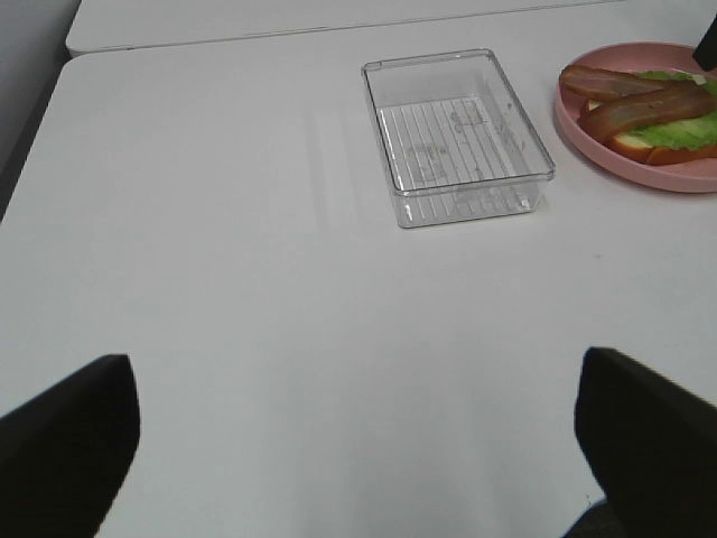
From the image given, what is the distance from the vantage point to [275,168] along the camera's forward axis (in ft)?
1.736

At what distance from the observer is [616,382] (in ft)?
0.346

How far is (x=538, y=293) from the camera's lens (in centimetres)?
42.7

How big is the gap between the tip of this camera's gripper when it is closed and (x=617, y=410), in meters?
0.052

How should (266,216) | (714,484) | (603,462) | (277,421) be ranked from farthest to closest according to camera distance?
(266,216) > (277,421) > (603,462) > (714,484)

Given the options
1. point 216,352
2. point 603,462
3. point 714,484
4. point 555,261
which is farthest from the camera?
point 555,261

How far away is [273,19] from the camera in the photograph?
0.708m

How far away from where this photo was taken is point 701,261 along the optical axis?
17.38 inches

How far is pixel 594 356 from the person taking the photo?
0.114m

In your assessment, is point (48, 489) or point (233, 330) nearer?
point (48, 489)

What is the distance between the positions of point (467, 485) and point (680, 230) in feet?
0.934

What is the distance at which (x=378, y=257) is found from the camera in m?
0.455

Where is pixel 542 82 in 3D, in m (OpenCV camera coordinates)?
(0.202, -0.176, 0.603)

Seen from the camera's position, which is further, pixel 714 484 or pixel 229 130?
pixel 229 130

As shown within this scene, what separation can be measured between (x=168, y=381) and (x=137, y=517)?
8.7cm

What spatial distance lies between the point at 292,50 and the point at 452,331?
41.5cm

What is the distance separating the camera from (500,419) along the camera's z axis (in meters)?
0.364

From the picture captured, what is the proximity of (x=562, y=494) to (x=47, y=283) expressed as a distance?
40.7 cm

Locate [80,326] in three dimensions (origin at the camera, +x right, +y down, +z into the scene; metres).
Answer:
(-0.209, 0.062, 0.421)

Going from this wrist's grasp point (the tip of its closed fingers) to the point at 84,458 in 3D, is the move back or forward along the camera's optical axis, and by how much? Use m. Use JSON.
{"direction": "back", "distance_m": 0.022}

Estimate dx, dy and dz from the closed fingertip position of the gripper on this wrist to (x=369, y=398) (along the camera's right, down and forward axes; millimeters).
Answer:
(9, 73, 256)

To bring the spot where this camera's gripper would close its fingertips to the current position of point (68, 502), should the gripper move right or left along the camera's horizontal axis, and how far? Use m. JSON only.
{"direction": "left", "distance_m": 0.049}

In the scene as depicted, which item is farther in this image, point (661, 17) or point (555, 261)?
point (661, 17)

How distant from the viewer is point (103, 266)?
459mm

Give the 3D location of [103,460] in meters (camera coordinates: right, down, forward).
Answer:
(-0.048, 0.041, 0.106)

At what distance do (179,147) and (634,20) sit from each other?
0.556m

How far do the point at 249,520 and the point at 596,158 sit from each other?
409 mm
